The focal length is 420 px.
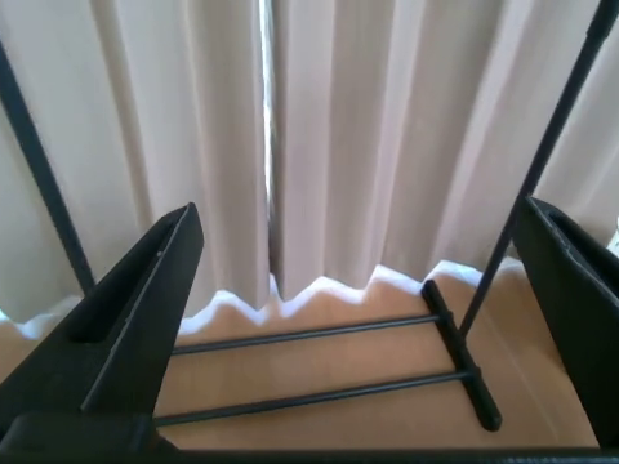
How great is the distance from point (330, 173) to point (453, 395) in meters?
0.562

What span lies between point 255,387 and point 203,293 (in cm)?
26.0

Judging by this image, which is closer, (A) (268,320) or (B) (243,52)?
(B) (243,52)

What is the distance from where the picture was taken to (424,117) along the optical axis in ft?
2.791

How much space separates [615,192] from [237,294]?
3.308ft

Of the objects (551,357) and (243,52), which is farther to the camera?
(551,357)

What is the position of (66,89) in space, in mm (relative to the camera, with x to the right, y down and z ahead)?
(-392, -231, 695)

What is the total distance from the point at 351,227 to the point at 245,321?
14.19 inches

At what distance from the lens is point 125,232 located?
0.901 meters

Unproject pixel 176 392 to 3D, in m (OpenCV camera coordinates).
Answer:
(-0.287, 0.345, 0.919)

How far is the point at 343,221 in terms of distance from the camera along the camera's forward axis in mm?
966

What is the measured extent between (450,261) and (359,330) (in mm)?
357

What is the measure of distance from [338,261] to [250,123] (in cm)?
45.2

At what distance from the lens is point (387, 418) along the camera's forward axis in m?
0.883

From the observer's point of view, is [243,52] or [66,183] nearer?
[243,52]

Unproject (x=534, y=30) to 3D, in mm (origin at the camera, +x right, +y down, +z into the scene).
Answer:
(424, -381, 775)

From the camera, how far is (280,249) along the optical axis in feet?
3.080

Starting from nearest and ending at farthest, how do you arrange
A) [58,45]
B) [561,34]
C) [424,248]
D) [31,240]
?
[58,45]
[561,34]
[31,240]
[424,248]

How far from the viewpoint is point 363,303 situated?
1.118m

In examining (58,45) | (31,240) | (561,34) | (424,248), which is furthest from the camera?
(424,248)

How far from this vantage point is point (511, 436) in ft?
2.821

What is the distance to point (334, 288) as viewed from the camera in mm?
1136

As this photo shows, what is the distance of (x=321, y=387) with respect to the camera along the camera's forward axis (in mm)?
934
